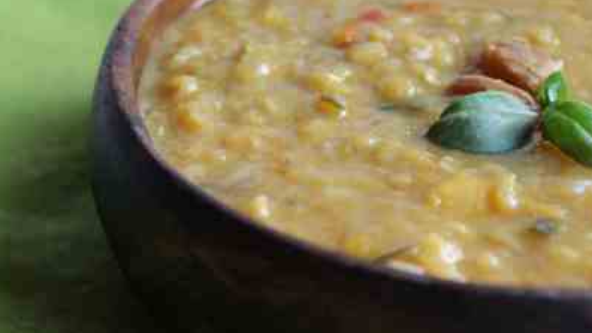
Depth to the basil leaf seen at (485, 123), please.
Approximately 36.3 cm.
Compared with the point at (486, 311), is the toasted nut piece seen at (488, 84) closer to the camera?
No.
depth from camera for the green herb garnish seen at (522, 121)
36.7 cm, roughly.
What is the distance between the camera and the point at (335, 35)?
Looks like 41.3 cm.
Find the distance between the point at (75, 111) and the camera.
Around 45.1 cm.
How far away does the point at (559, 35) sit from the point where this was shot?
It's 41.6 cm away.
